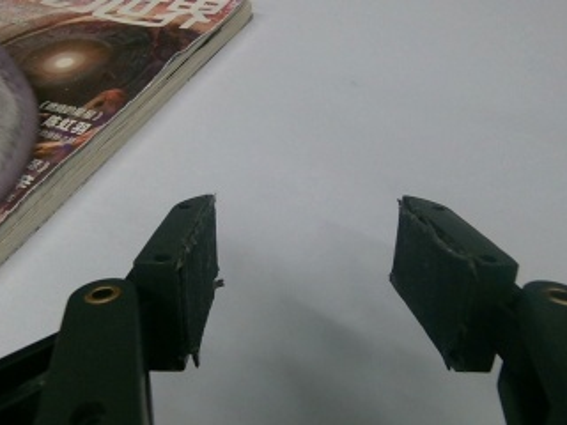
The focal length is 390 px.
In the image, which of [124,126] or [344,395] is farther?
[124,126]

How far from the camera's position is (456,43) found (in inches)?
9.16

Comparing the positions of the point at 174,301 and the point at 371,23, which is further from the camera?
the point at 371,23

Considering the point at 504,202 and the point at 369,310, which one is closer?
the point at 369,310

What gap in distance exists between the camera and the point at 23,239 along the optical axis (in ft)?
0.45

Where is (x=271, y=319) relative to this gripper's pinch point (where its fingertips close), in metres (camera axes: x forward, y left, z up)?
(0.010, 0.010, -0.028)

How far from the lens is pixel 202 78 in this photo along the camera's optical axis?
0.666 ft

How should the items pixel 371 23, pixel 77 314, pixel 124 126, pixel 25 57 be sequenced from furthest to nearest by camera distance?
pixel 371 23
pixel 25 57
pixel 124 126
pixel 77 314

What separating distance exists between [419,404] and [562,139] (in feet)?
0.48

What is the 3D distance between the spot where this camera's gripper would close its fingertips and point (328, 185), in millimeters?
51

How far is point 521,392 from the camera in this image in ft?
0.20

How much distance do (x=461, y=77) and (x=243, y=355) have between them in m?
0.18

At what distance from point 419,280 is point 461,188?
0.296 feet

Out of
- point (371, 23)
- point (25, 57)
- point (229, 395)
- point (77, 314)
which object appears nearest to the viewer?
point (77, 314)

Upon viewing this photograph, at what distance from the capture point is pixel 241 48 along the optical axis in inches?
8.76

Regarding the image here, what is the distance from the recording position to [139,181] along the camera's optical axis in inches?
6.21

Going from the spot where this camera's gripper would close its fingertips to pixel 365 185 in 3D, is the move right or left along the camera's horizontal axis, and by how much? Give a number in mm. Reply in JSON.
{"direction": "right", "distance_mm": 27}

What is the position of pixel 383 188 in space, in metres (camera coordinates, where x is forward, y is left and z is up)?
(0.159, -0.041, 0.010)

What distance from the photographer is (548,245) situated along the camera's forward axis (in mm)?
143

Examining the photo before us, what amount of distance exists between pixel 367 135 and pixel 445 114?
44 mm

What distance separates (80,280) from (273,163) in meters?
0.09

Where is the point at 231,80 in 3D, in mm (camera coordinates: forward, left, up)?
(203, 28, 70)

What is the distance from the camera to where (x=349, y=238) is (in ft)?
0.47

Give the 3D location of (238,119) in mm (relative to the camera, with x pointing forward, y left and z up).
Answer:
(184, 22, 44)

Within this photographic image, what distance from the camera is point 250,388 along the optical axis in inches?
4.32

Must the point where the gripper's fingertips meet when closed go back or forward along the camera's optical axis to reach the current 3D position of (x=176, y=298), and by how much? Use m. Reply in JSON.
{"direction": "back", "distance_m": 0.042}
